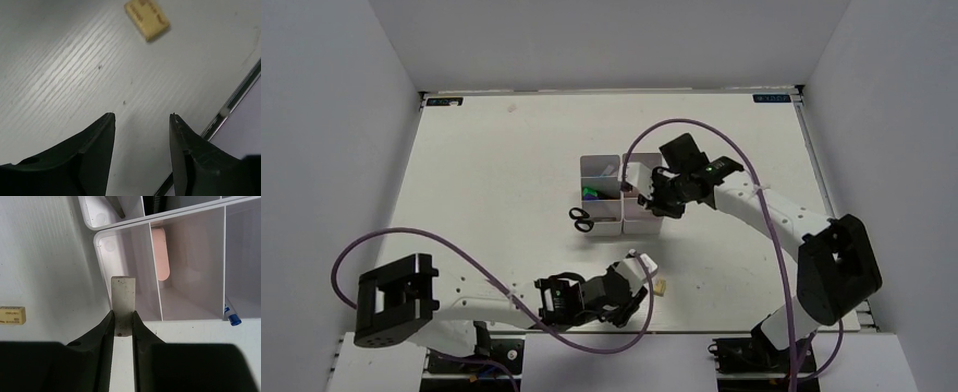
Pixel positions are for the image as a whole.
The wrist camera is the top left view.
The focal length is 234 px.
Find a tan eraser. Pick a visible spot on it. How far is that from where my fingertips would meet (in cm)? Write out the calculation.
Where the fingertips would meet: at (141, 119), depth ≈ 14.9 cm
Tan eraser: at (147, 15), depth ≈ 18.0 cm
Forward = object depth - fingertip depth = 18.0 - 14.9 = 3.1 cm
Right of the fingertips ≈ 0.4 cm
Down from the fingertips ≈ -7.7 cm
Total distance = sqrt(forward^2 + right^2 + down^2) = sqrt(3.1^2 + 0.4^2 + (-7.7)^2) = 8.3 cm
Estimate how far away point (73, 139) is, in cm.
10.0
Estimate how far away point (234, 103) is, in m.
0.199
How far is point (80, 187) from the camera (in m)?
0.078
